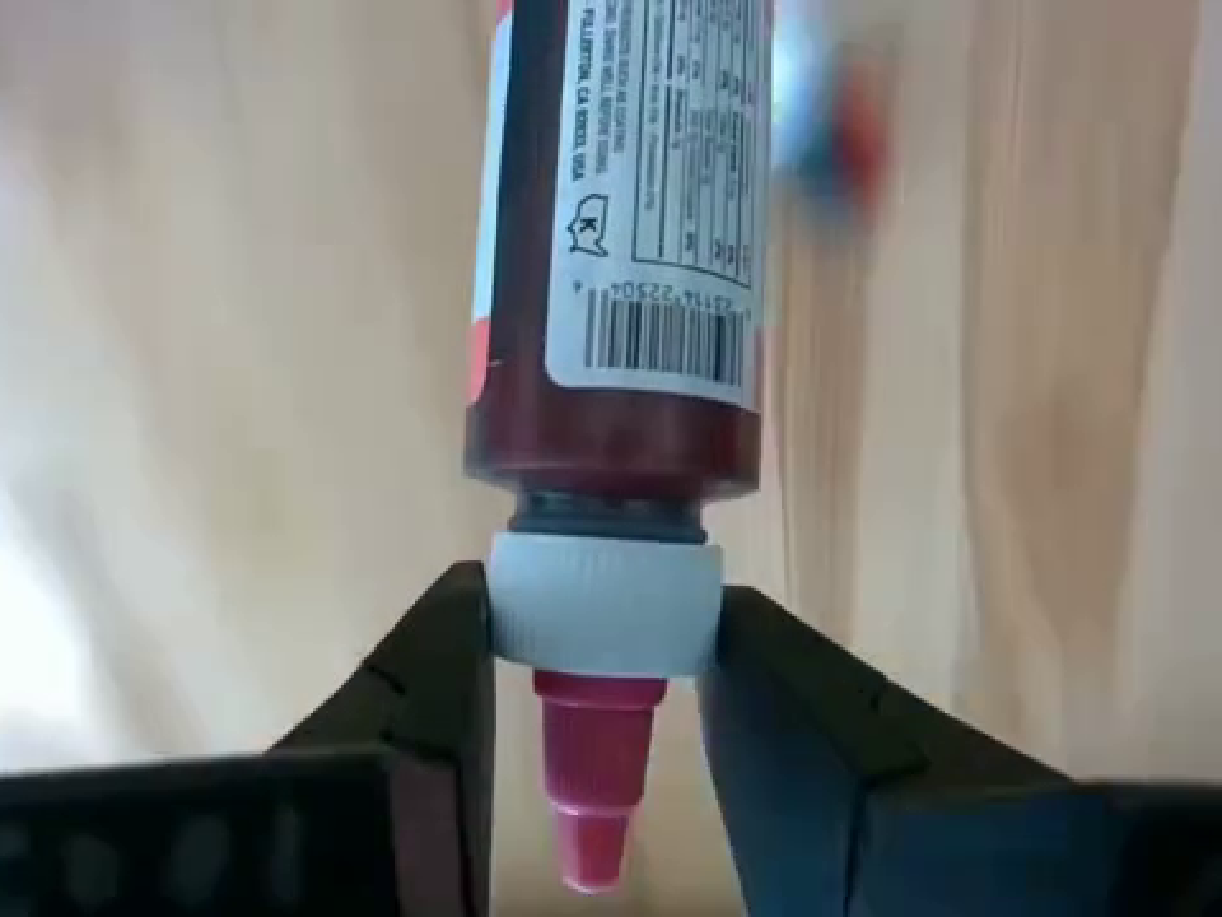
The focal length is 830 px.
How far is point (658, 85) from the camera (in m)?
0.09
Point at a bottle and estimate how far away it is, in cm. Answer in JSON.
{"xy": [625, 174], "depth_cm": 8.6}
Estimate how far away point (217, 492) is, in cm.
23.1
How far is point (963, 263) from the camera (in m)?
0.19
